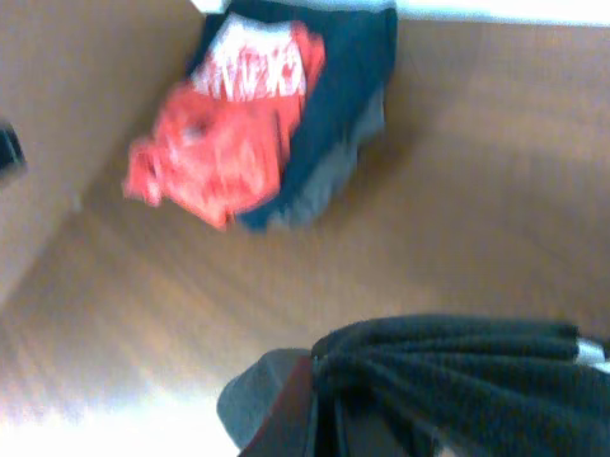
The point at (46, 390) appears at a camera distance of 0.528 metres.
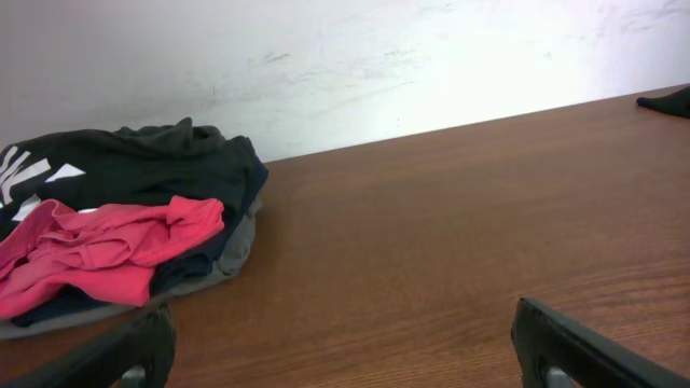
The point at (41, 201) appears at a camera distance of 0.344 metres.
